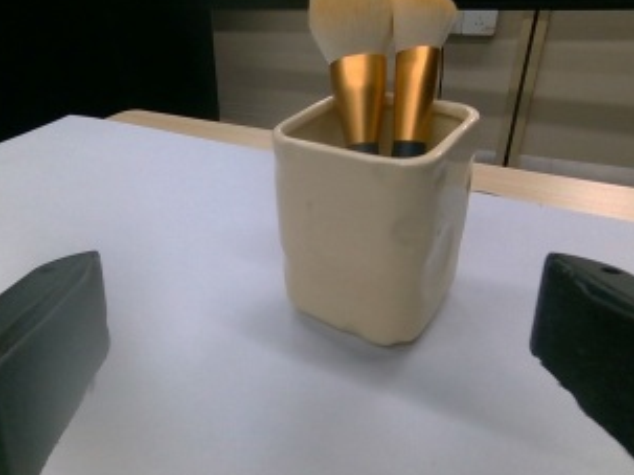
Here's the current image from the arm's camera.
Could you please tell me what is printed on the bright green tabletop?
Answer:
The tabletop is actually white or pale, not bright green, and no print is visible on it.
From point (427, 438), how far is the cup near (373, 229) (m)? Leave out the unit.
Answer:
0.094
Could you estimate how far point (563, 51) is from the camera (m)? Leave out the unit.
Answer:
1.242
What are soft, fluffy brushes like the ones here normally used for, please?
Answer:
Applying makeup
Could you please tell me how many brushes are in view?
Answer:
Two brushes
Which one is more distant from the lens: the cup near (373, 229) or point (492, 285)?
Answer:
point (492, 285)
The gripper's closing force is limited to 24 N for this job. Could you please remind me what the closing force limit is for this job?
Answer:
The closing force limit is 24 N.
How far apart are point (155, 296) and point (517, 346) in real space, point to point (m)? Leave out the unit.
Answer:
0.211
